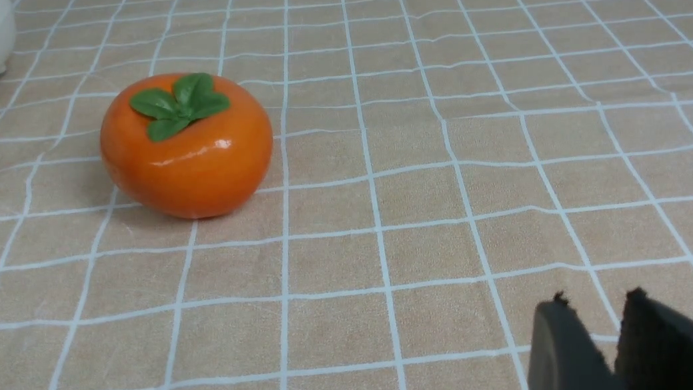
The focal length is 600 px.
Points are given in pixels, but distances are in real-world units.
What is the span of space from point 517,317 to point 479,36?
10.06 inches

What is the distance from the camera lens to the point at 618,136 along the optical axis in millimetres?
347

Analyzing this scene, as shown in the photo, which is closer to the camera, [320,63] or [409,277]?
[409,277]

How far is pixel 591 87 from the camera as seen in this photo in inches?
15.24

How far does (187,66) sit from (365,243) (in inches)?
9.00

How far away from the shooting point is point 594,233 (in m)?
0.296

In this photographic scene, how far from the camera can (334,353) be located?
25.7 centimetres

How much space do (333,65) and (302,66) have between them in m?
0.023

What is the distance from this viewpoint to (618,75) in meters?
0.395

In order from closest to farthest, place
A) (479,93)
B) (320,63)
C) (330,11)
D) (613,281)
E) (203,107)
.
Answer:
1. (613,281)
2. (203,107)
3. (479,93)
4. (320,63)
5. (330,11)

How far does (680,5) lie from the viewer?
0.459m

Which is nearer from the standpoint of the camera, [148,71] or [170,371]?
[170,371]

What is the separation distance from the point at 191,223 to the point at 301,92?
0.135 m

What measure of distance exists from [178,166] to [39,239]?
0.321 feet

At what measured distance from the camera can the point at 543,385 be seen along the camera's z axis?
87 millimetres

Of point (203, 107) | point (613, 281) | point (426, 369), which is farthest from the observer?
point (203, 107)

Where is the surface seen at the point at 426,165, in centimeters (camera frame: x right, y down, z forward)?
(4.6, -1.7, 34.3)

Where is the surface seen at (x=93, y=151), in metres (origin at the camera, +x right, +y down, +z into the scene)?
(-0.155, -0.027, 0.376)

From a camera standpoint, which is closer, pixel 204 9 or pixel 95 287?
pixel 95 287

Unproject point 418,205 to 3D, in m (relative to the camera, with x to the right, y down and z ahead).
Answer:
(0.038, 0.006, 0.320)

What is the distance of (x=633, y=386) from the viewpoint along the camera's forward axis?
0.101m

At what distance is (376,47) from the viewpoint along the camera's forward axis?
1.483ft

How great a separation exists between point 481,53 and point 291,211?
0.657ft
